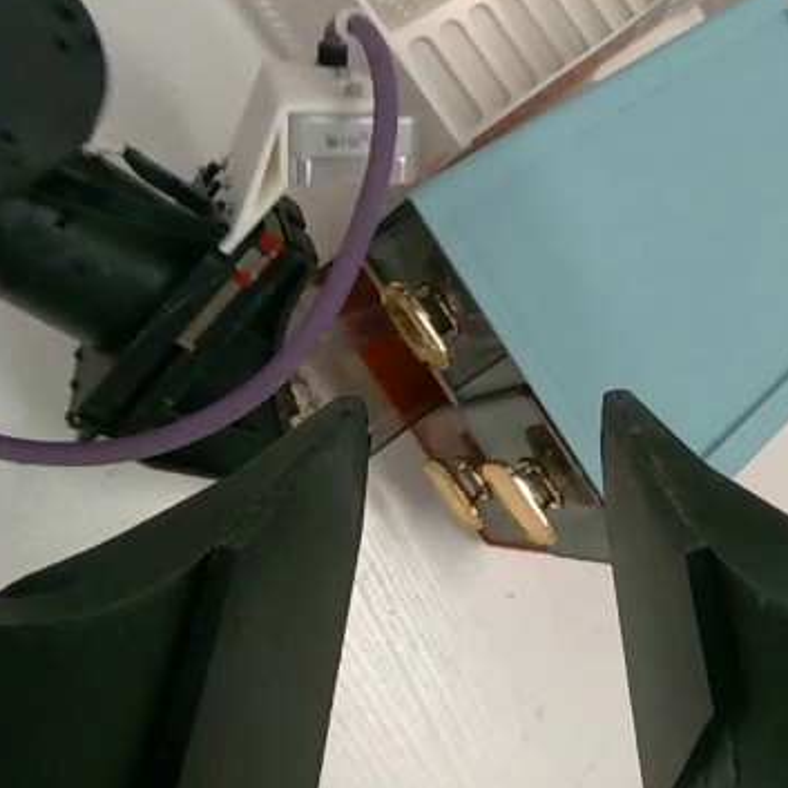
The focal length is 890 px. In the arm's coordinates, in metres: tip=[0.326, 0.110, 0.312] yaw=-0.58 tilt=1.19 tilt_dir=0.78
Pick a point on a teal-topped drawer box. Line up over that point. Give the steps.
Teal-topped drawer box: pixel (697, 233)
Spot straight below the gripper: (205, 495)
Error right in the picture ~ 0.164 m
Error up in the picture ~ 0.103 m
Picture right, in the arm's axes = (cos(yaw), sin(yaw)) = (cos(-0.58), sin(-0.58)) = (0.836, -0.548)
Picture up, in the arm's axes = (-sin(yaw), cos(yaw)) = (0.548, 0.836)
Move = error right * picture right + error up * picture up = 0.164 * (0.836, -0.548) + 0.103 * (0.548, 0.836) = (0.194, -0.004) m
New position = tip + move = (0.326, 0.110) + (0.194, -0.004) = (0.520, 0.106) m
Distance to move = sqrt(0.194**2 + (-0.004)**2) = 0.194 m
Lined up to begin with (within 0.02 m)? 0.194 >= 0.02, so no
